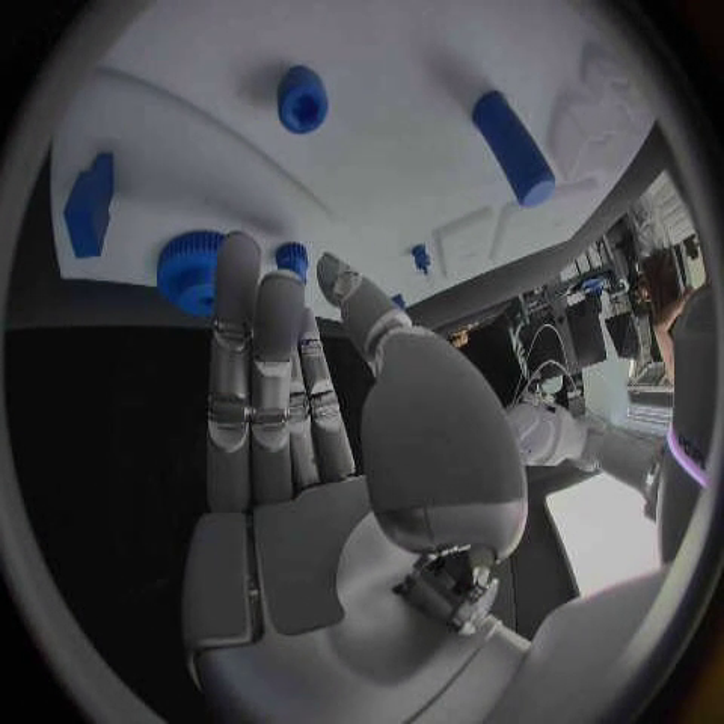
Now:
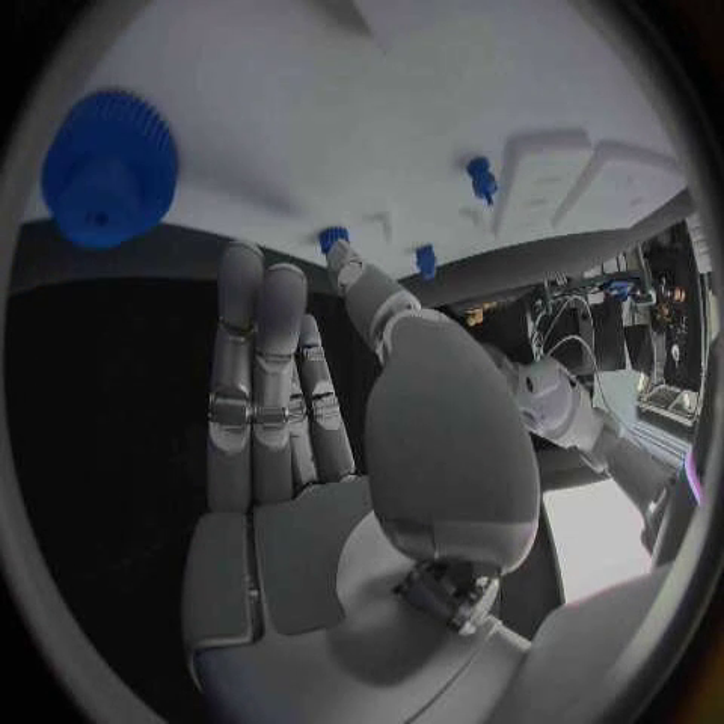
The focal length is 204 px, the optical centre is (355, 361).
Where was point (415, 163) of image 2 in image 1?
[378, 258]
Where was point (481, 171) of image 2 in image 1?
[420, 253]
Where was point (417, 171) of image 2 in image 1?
[379, 261]
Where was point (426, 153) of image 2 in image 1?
[383, 252]
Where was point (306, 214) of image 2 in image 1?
[312, 292]
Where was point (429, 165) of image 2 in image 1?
[386, 257]
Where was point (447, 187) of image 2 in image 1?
[401, 264]
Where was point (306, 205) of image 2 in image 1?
[313, 287]
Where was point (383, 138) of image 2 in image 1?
[357, 251]
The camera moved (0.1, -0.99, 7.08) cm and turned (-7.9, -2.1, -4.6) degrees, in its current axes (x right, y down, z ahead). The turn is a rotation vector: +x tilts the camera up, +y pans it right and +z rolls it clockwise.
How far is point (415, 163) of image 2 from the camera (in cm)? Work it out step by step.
Same point in image 1: (378, 258)
Lens distortion: too large to triangulate
Depth by eye ≈ 8.4 cm
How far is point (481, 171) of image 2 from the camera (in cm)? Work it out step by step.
Same point in image 1: (420, 253)
Lens distortion: too large to triangulate
Depth by eye ≈ 7.8 cm
